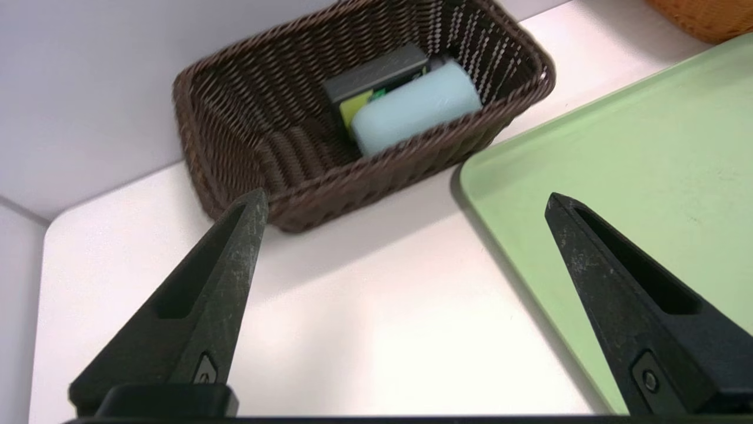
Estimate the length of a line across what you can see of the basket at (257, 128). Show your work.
True size ≈ 29.5 cm
Opposite edges: (189, 170), (524, 32)
Size in pixels = √((524 − 189)² + (170 − 32)²) = 362 px
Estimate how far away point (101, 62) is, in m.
0.332
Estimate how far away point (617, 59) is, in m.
0.427
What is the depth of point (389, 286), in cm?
33.1
